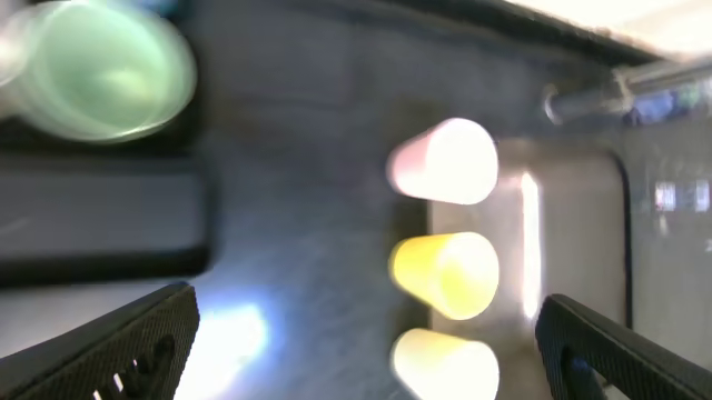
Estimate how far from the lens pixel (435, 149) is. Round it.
about 13 in
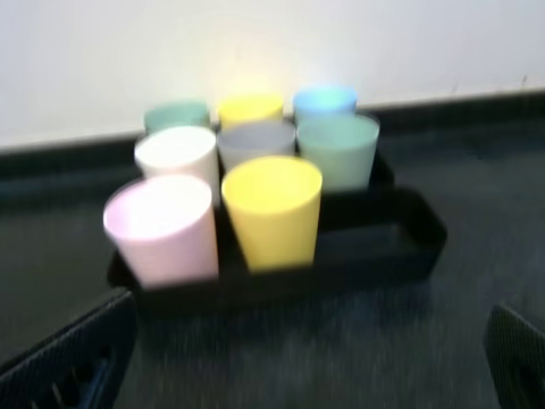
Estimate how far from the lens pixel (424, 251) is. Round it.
about 11 in
